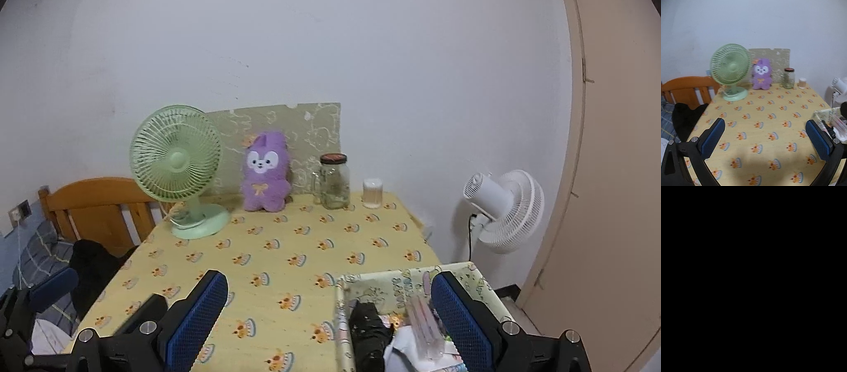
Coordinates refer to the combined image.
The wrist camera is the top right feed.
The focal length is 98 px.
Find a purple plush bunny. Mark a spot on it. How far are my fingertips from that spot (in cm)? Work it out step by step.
Where the fingertips would meet: at (764, 116), depth ≈ 13.1 cm
Purple plush bunny: at (761, 76), depth ≈ 65.8 cm
Ahead = object depth − fingertip depth = 65.8 − 13.1 = 52.7 cm
Right of the fingertips ≈ -2.0 cm
Down from the fingertips ≈ -13.5 cm
Distance = √(ahead² + right² + down²) = √(52.7² + (-2.0)² + (-13.5)²) = 54.4 cm
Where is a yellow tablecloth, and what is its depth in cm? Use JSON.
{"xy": [763, 115], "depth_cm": 45.0}
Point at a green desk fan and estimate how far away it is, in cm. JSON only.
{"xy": [730, 74], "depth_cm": 45.2}
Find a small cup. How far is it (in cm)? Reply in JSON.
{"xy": [802, 83], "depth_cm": 68.3}
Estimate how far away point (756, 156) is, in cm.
26.1
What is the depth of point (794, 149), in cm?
27.7
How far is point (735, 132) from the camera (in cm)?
35.0
